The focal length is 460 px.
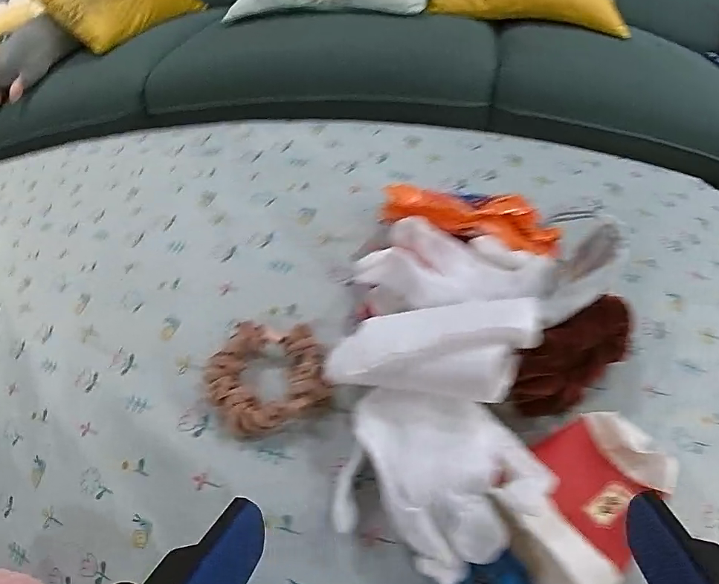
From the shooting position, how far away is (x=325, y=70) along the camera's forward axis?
0.762m

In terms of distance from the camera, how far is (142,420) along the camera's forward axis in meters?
0.250

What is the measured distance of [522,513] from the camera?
16.4 cm

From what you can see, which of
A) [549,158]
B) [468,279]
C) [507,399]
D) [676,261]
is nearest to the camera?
[507,399]

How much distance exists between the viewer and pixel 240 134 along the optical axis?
452mm

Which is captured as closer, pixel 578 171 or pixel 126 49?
pixel 578 171

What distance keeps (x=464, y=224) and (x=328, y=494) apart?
0.576 feet

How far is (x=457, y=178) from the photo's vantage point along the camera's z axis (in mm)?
380

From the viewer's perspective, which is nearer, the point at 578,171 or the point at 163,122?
the point at 578,171

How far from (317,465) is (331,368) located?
2.04 inches

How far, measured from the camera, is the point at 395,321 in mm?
220

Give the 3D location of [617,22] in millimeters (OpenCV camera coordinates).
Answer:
(505, -610, 746)

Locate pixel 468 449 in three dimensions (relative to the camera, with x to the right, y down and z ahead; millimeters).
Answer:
(47, 70, 191)

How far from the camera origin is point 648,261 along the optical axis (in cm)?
31.0

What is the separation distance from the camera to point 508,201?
288mm

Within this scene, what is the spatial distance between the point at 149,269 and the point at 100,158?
24.1 centimetres

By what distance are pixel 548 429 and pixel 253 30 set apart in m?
0.920
